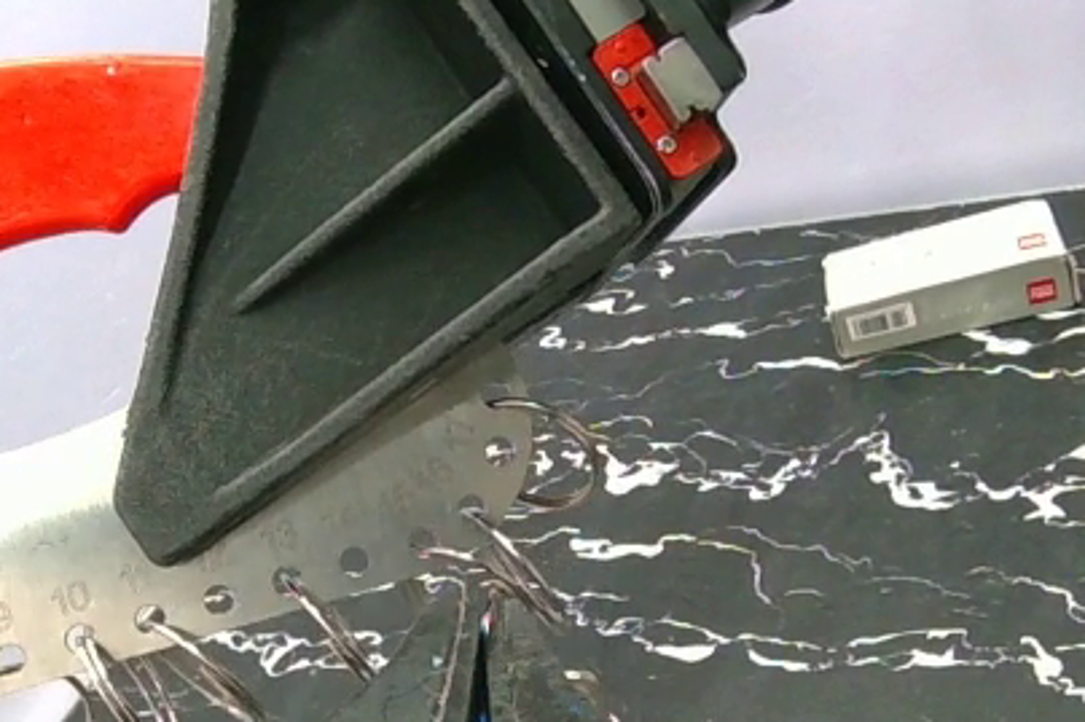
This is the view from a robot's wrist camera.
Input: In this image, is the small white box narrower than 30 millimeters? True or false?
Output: false
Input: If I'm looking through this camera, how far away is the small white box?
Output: about 511 millimeters
